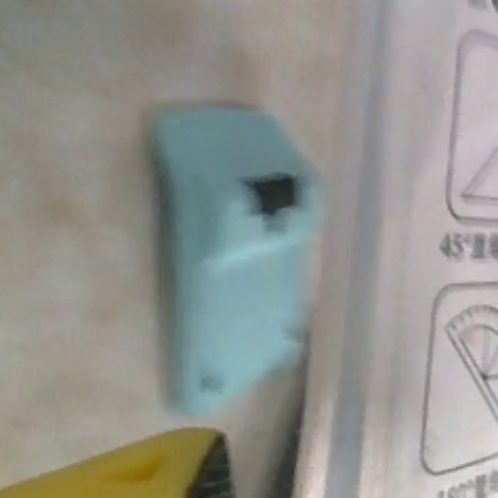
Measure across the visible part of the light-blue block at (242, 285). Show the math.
True size ≈ 14.6 cm
Edges: (232, 108), (248, 386)
Size in pixels = √((248 - 232)² + (386 - 108)²) = 278 px
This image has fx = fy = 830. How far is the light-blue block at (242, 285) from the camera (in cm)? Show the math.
Distance from the camera = focal length · true size / size in pixels = 830 · 14.6 / 278 = 43.6 cm
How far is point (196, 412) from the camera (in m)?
0.395
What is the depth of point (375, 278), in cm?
9.6
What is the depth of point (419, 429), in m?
0.103
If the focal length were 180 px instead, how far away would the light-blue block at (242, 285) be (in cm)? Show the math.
Distance from the camera = focal length · true size / size in pixels = 180 · 14.6 / 278 = 9.5 cm
